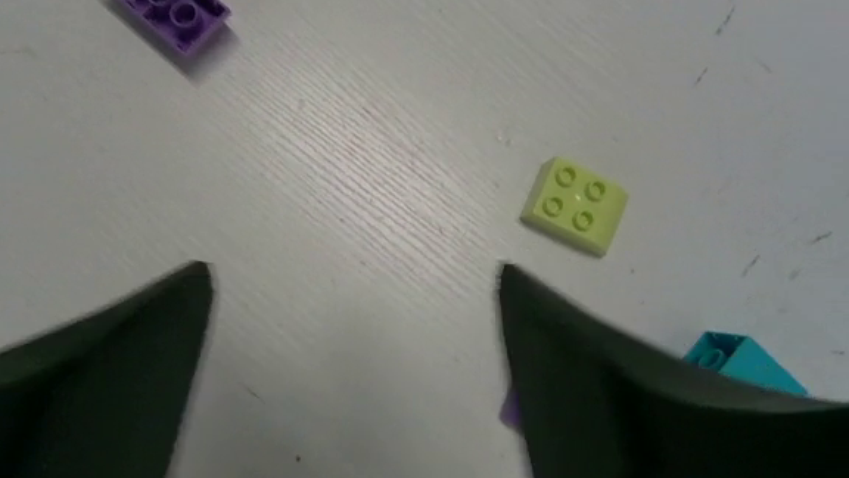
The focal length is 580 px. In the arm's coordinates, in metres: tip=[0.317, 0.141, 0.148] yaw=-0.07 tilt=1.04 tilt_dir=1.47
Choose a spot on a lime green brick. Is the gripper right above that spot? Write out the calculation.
Lime green brick: at (575, 204)
Where the gripper would land: (346, 288)
Gap right in the picture ≈ 0.109 m
Gap up in the picture ≈ 0.042 m
Picture right, in the arm's axes = (cos(yaw), sin(yaw)) = (cos(-0.07), sin(-0.07)) = (0.998, -0.070)
Picture up, in the arm's axes = (-sin(yaw), cos(yaw)) = (0.070, 0.998)
Move = gap right × picture right + gap up × picture up = 0.109 × (0.998, -0.070) + 0.042 × (0.070, 0.998) = (0.112, 0.034) m
New position = tip + move = (0.317, 0.141) + (0.112, 0.034) = (0.429, 0.175) m
Distance to move = √(0.112² + 0.034²) = 0.117 m
Lined up (within 0.02 m)? 0.117 ≥ 0.02, so no
